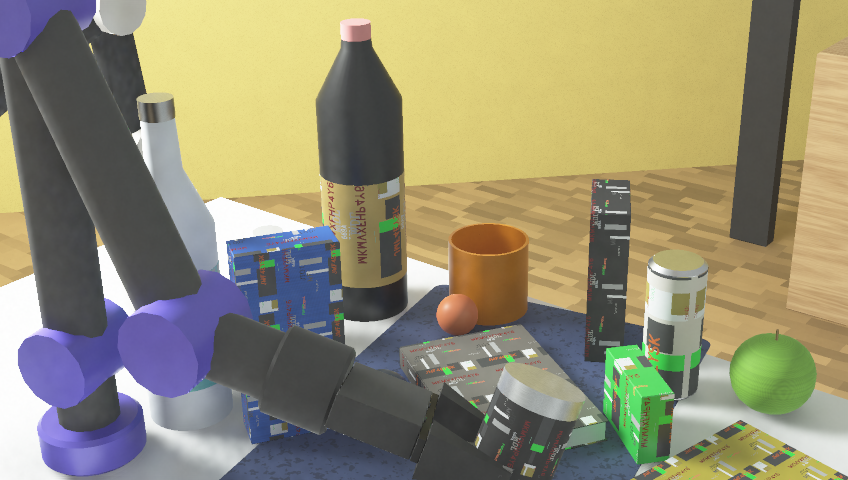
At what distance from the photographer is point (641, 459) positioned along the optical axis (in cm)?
98.3

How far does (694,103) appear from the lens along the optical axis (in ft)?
11.41

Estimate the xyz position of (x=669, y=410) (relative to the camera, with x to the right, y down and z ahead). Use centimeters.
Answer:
(20.5, 14.2, 96.8)

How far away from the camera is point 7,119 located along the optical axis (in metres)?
3.23

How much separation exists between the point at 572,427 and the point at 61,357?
418 millimetres

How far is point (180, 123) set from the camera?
3298 millimetres

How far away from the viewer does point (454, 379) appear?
1.08 meters

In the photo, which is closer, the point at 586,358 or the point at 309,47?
the point at 586,358

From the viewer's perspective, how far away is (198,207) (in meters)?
0.99

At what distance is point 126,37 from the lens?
1143mm

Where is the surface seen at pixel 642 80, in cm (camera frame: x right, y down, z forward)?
(64.5, -47.1, 342.7)

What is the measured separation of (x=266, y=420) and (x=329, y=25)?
234.9 centimetres

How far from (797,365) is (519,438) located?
0.33 m

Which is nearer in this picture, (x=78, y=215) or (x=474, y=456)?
(x=474, y=456)

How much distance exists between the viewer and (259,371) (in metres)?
0.83

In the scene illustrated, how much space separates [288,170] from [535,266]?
33.88 inches

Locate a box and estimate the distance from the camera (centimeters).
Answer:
[607, 267], 109.9 centimeters

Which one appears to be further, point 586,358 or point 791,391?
point 586,358
